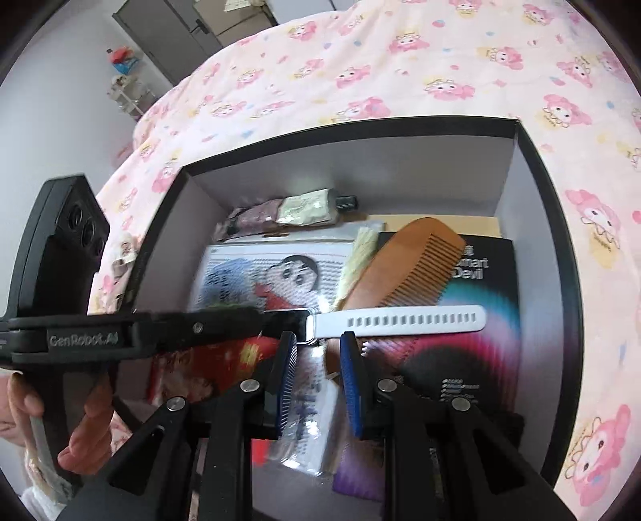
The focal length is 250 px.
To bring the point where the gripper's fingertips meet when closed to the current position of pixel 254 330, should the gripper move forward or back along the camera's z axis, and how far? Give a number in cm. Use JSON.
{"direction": "forward", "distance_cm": 2.3}

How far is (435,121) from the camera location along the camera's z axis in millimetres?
118

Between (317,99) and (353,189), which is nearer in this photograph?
(353,189)

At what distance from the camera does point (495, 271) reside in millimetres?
129

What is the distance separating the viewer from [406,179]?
0.558 ft

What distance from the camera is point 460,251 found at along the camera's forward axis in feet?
0.463

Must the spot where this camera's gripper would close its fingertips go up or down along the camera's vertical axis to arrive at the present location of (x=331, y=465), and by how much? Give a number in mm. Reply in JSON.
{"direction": "down", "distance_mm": 85}

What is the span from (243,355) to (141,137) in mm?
1163

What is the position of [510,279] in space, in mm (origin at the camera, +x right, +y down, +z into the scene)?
(124, 4, 124)

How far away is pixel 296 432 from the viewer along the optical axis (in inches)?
5.44

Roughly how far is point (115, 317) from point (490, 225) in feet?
0.848

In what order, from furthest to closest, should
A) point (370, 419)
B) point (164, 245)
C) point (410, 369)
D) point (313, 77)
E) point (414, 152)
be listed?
point (313, 77) > point (164, 245) > point (414, 152) > point (410, 369) > point (370, 419)

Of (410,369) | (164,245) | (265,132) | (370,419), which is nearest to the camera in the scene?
(370,419)

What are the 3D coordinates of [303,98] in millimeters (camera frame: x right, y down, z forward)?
(-26, -317, 364)

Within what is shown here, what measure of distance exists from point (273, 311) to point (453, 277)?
4.89 inches

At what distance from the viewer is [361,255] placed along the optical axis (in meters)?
0.169

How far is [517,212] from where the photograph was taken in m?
0.122

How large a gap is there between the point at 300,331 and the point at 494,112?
0.355 meters

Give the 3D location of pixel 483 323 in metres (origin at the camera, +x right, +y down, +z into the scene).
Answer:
(0.098, 0.029, 0.120)

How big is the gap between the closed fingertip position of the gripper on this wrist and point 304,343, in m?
0.027

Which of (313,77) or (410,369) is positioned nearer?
(410,369)

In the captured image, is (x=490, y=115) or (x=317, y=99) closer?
(x=490, y=115)

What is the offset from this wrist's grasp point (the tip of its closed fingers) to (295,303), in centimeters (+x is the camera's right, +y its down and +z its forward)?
(-1.6, -1.6, 4.4)

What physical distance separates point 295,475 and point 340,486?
32 mm

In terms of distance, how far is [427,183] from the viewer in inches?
6.59

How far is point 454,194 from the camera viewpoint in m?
0.169

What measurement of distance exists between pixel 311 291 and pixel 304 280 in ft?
0.033
